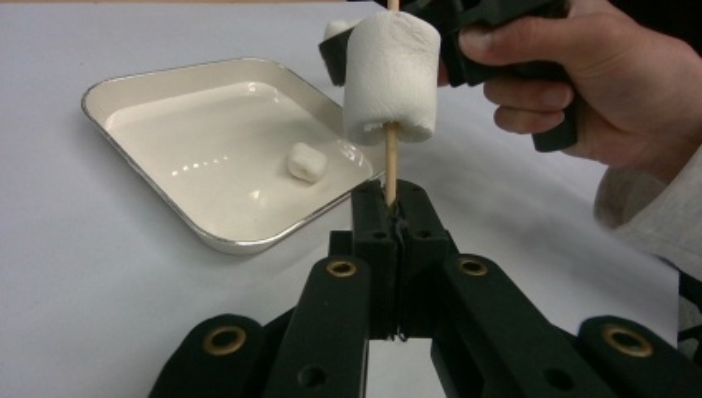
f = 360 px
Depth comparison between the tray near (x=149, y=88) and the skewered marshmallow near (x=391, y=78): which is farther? tray
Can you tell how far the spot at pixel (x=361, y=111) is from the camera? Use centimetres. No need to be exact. 12
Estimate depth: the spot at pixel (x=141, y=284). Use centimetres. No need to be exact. 16
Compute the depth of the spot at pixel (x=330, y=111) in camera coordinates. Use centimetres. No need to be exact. 28
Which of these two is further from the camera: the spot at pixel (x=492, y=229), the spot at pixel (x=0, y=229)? spot at pixel (x=492, y=229)
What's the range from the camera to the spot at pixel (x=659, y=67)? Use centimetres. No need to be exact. 17
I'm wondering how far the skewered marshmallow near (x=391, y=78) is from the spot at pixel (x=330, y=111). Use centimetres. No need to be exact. 18
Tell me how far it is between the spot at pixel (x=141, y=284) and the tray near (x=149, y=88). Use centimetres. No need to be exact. 14
